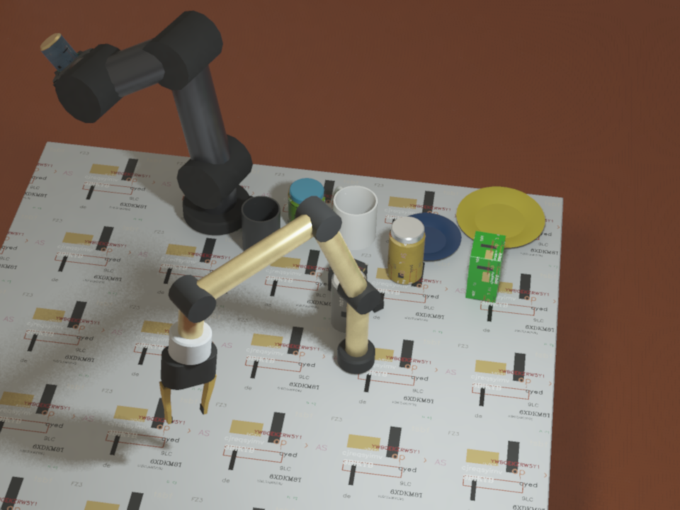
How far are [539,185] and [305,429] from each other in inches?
73.60

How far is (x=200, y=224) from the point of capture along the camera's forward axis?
3030 mm

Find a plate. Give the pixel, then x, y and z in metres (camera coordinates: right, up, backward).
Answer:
[501, 214], at (0.338, 0.083, -3.103)

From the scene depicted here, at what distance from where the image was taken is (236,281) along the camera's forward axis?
2415mm

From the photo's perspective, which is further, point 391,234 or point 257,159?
point 257,159

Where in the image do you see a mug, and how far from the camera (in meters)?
[356, 215], 2.958 meters

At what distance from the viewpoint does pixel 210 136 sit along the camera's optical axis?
9.562 feet

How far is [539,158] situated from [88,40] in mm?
1515

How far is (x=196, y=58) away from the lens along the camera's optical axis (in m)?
2.79

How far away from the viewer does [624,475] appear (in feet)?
11.91

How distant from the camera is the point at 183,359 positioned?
96.28 inches

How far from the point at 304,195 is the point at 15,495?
2.744 ft

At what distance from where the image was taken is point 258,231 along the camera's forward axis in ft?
9.66

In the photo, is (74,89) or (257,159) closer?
(74,89)

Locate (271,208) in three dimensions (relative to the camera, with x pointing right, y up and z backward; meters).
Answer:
(-0.138, 0.093, -2.995)

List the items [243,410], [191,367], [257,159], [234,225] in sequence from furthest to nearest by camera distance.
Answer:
[257,159], [234,225], [243,410], [191,367]

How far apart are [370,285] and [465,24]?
243.5 cm

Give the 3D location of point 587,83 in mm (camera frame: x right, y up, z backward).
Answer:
(785, 542, -4717)

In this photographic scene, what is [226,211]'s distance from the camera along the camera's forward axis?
9.985 feet
